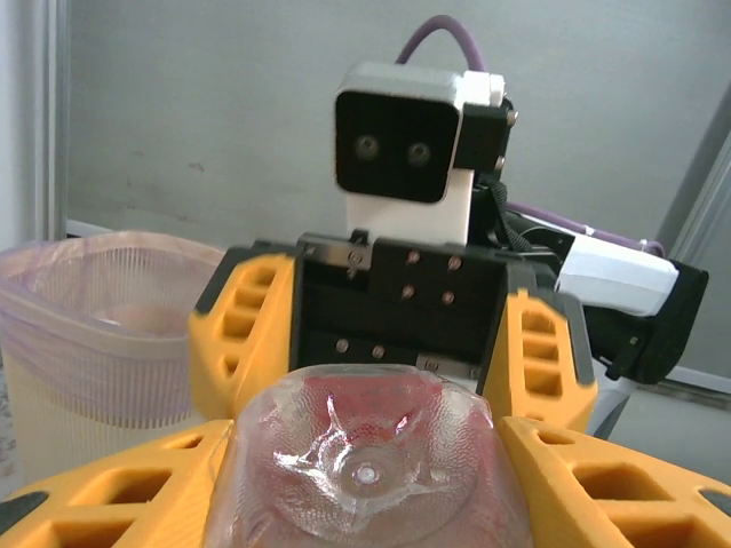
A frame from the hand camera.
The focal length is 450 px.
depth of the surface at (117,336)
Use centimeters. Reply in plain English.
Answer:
Looks like 36.5 centimeters.
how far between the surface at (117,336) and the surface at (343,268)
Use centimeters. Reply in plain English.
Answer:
~26.8 centimeters
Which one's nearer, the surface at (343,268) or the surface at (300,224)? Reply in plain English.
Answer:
It's the surface at (343,268).
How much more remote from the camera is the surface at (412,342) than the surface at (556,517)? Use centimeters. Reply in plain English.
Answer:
Estimated 12.4 centimeters.
